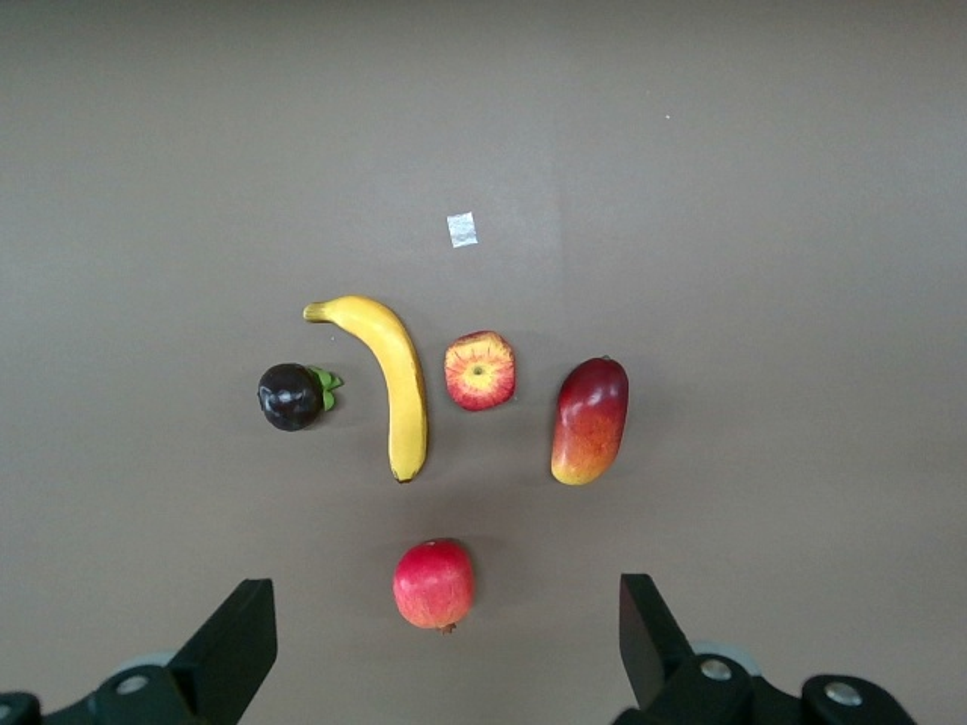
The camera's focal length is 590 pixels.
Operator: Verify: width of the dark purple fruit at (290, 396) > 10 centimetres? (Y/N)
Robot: N.
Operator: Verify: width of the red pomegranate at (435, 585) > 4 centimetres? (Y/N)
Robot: Y.
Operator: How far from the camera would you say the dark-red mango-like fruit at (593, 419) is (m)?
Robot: Around 0.516 metres.
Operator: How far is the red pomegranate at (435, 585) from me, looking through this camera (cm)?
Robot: Around 53.0 centimetres.
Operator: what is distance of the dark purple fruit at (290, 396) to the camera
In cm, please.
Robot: Around 52.0 centimetres.
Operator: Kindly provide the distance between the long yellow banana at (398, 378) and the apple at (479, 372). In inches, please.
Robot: Around 3.1 inches.
